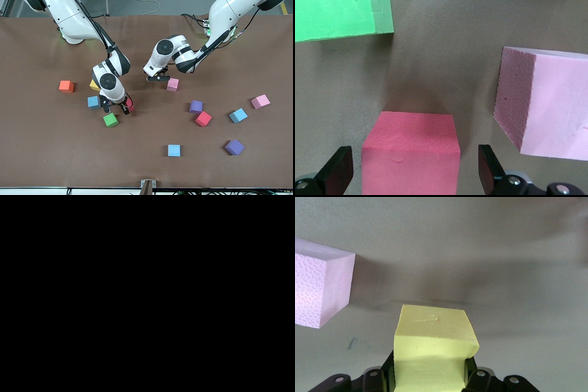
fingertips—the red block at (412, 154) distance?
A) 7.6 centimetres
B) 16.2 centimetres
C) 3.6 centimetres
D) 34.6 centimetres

C

